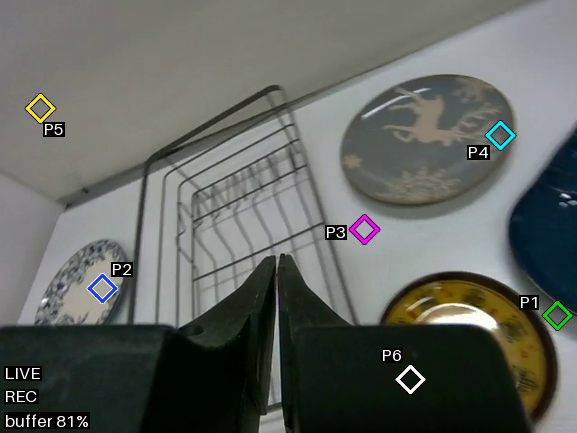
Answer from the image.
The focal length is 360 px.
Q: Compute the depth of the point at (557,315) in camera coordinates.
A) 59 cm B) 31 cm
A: B
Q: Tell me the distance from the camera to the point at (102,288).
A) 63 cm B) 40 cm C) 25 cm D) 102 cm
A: A
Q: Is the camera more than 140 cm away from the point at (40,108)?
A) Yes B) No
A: B
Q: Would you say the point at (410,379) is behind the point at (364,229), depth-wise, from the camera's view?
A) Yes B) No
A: B
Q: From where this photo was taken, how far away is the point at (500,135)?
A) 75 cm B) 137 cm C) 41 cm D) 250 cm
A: C
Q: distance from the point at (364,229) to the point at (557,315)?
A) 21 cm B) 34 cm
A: A
